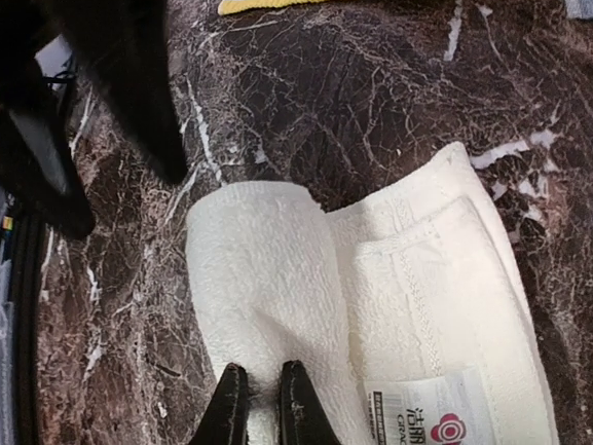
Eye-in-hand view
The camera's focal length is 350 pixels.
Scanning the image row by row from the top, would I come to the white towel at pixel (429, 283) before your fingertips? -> Yes.
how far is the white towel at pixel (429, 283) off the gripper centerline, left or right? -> Right 2.1 in.
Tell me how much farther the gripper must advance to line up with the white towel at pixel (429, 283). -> About 0.7 in.
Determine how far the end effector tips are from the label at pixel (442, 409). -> About 2.2 in.
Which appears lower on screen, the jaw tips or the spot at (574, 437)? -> The spot at (574, 437).
